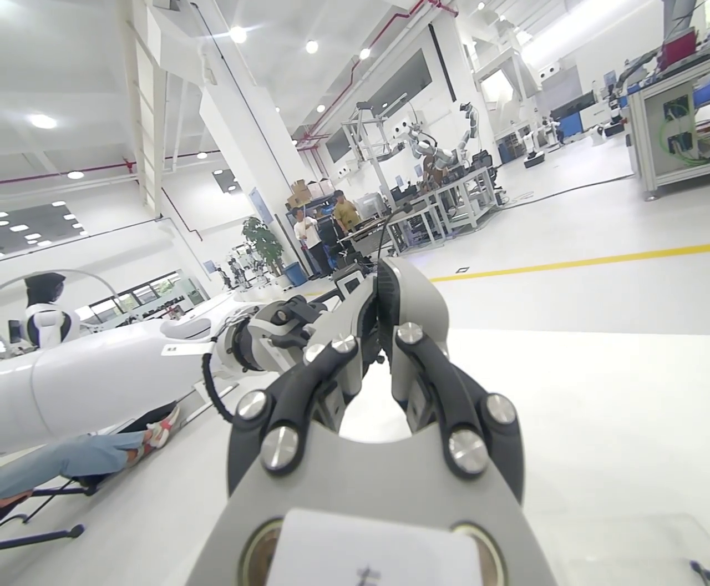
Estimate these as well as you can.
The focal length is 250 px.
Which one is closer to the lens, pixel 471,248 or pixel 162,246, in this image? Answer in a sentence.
Comparing pixel 471,248 and pixel 162,246, the smaller distance from the camera belongs to pixel 471,248.
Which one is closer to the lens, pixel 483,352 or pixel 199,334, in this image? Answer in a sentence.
Comparing pixel 483,352 and pixel 199,334, the smaller distance from the camera belongs to pixel 199,334.
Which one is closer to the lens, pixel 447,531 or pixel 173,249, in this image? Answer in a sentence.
Comparing pixel 447,531 and pixel 173,249, the smaller distance from the camera belongs to pixel 447,531.
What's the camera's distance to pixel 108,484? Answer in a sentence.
From the lens, pixel 108,484 is about 5.9 feet away.
